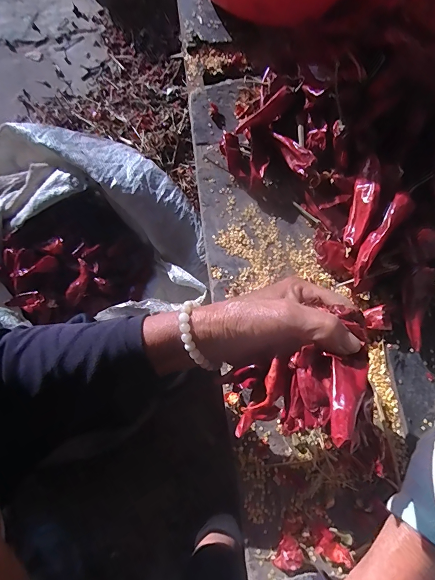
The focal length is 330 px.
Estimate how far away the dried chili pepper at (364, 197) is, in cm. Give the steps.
Opposite edges: (373, 155), (352, 248)
Physical span ≈ 10.3 cm
Apparent span = sqrt((373 - 352)^2 + (248 - 155)^2) = 95 px
Distance = focal length * physical span / apparent span = 330 * 10.3 / 95 = 35.8 cm
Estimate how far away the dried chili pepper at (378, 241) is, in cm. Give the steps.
Opposite edges: (409, 195), (353, 278)
Physical span ≈ 10.3 cm
Apparent span = sqrt((409 - 353)^2 + (278 - 195)^2) = 100 px
Distance = focal length * physical span / apparent span = 330 * 10.3 / 100 = 34.0 cm
